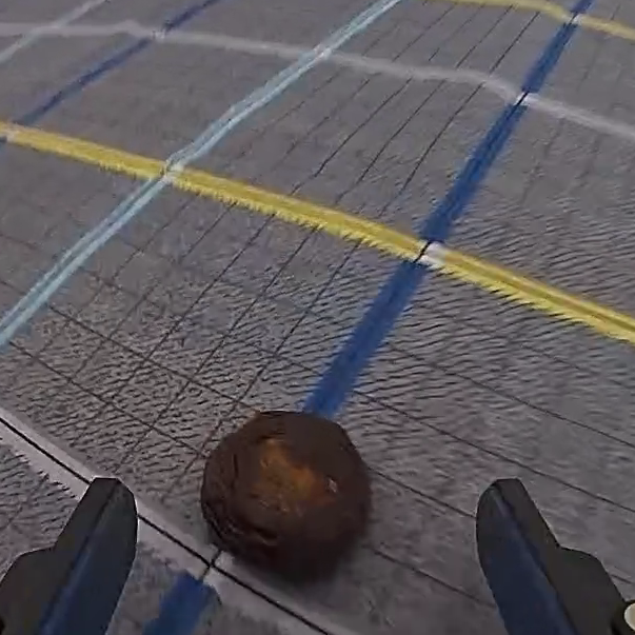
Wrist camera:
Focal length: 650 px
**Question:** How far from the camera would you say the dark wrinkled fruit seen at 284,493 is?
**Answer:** 4.8 inches

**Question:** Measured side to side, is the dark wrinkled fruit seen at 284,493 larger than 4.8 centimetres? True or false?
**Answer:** false

